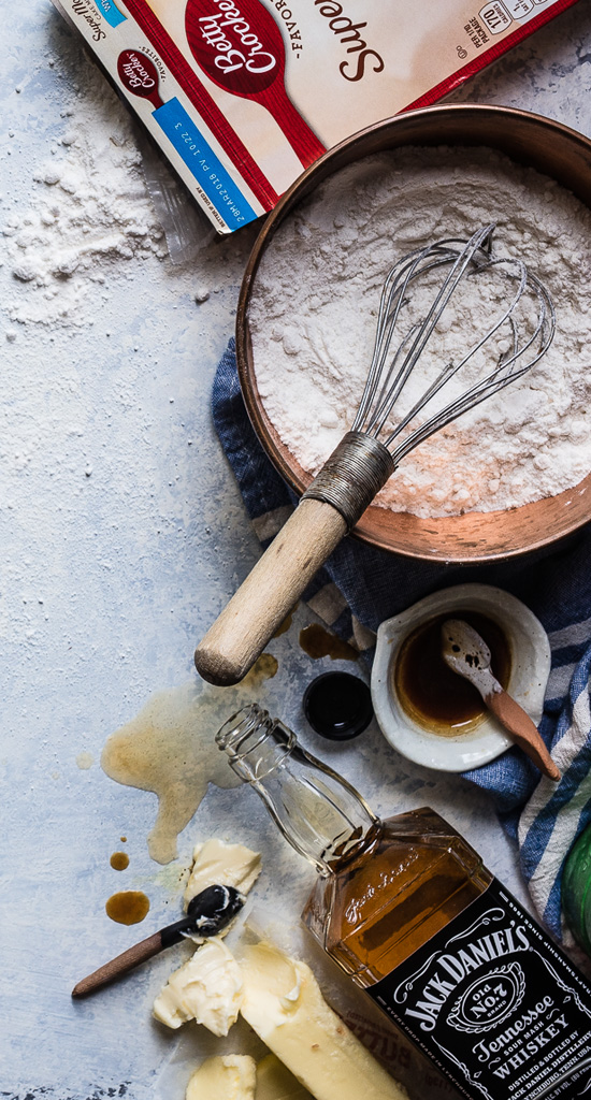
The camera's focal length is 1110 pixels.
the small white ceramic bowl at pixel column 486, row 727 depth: 0.536 m
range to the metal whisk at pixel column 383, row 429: 0.498 m
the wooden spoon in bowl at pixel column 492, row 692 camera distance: 0.528 m
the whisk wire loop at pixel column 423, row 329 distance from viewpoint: 0.471 m
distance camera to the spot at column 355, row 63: 0.504 m
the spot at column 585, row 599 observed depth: 0.530 m
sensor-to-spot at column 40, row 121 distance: 0.539 m
